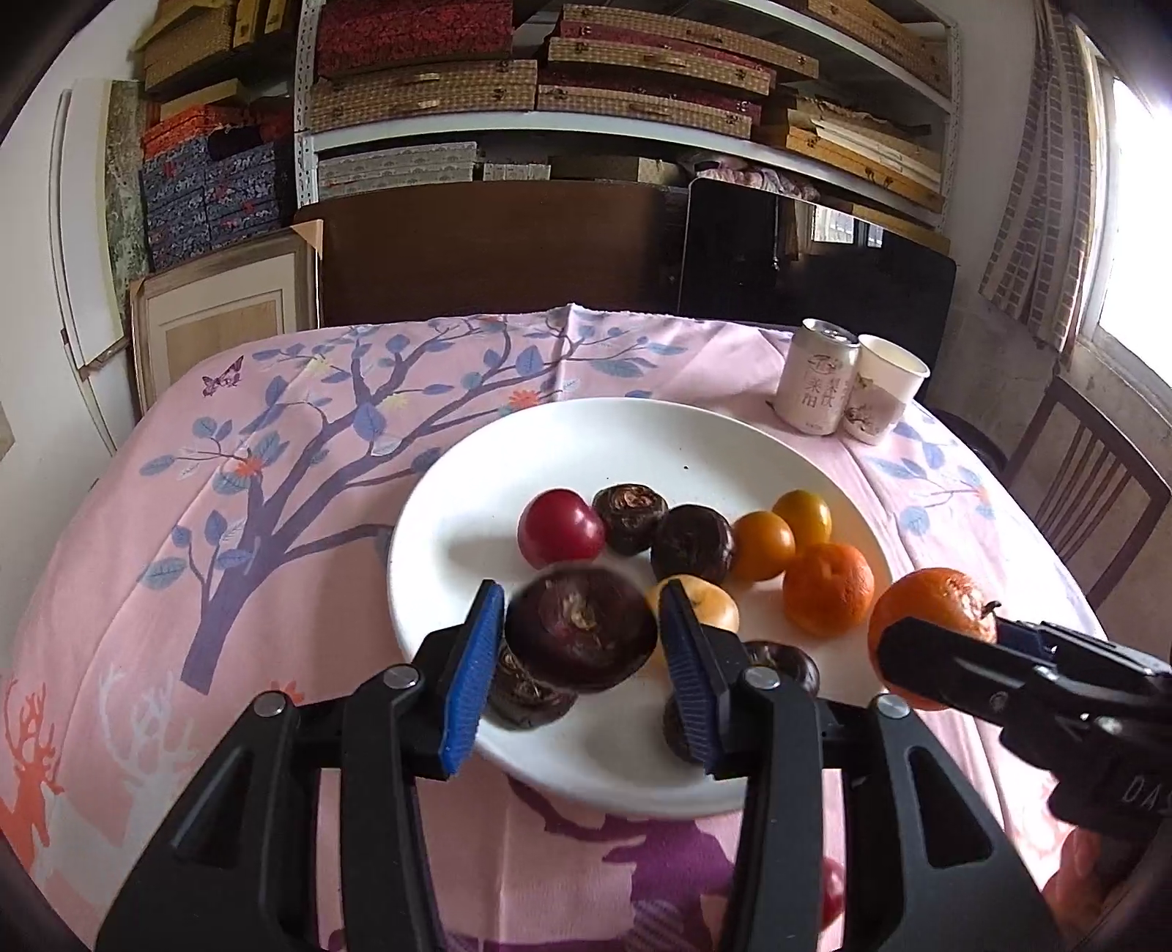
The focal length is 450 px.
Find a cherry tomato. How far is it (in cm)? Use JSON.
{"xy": [559, 526], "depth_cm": 20.2}
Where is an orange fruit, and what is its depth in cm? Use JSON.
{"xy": [828, 586], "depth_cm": 17.9}
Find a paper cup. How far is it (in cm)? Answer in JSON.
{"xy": [888, 375], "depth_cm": 30.5}
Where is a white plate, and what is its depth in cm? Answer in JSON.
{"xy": [604, 755], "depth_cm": 14.9}
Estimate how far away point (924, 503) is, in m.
0.286
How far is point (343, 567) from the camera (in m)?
0.217
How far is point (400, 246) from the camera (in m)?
0.884
